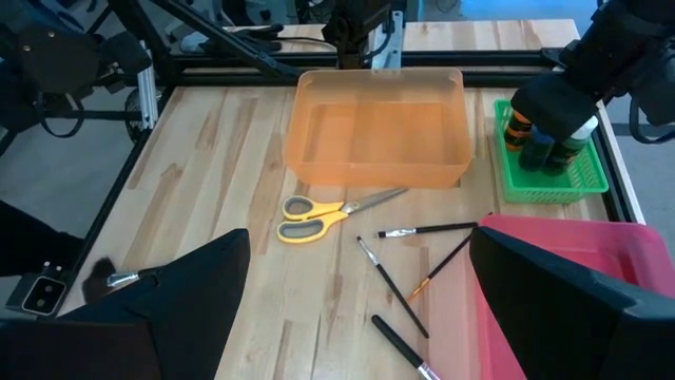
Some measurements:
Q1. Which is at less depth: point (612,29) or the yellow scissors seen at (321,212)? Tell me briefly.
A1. Point (612,29) is in front.

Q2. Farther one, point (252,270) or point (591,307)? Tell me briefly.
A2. I'd go with point (252,270).

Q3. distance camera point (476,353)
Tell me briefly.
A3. About 38.4 centimeters from the camera.

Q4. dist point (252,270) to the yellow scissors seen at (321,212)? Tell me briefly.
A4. It comes to 12.3 centimeters.

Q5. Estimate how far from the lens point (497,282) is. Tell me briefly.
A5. Roughly 9.3 centimeters.

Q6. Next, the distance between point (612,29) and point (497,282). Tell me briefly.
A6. ~30.9 centimeters

